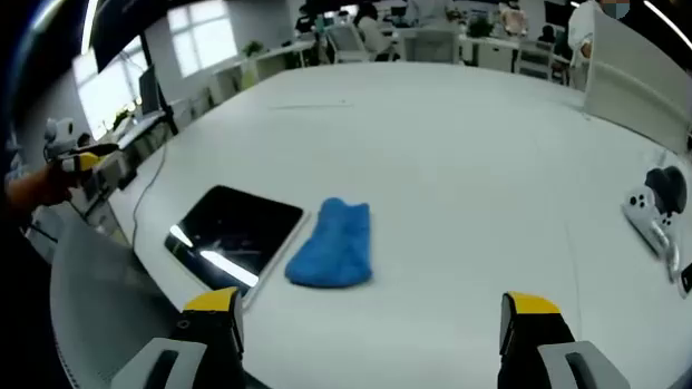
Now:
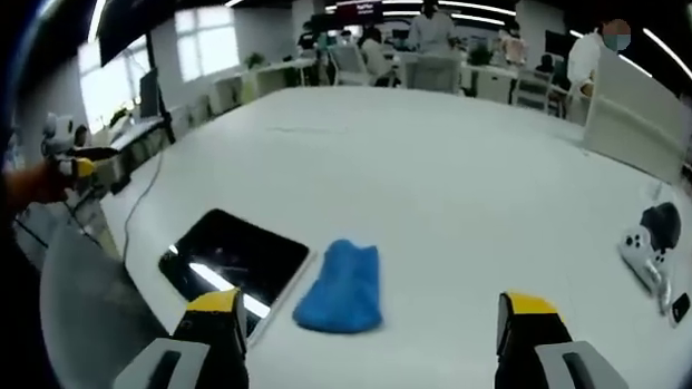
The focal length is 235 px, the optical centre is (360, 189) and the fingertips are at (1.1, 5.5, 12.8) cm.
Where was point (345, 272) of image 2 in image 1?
[336, 229]
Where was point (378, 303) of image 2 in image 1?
[368, 258]
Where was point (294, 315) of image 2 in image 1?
[286, 273]
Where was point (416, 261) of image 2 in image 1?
[408, 218]
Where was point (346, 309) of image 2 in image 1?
[336, 264]
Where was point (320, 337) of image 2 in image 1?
[311, 293]
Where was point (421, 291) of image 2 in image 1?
[413, 246]
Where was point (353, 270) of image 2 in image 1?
[344, 227]
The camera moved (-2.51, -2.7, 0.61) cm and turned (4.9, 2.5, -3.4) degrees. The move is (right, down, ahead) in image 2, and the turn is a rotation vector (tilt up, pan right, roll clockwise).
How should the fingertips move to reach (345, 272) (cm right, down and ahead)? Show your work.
Same point in image 1: (336, 229)
Lens distortion: too large to triangulate
Depth by eye ≈ 24.7 cm
Right of the camera ≈ -1.7 cm
Down from the camera ≈ 9.1 cm
From the fingertips = (right, down, depth) - fingertips = (-1.7, 9.1, 24.7) - (1.1, 5.5, 12.8) = (-2.8, 3.6, 11.9) cm
Between the fingers? no
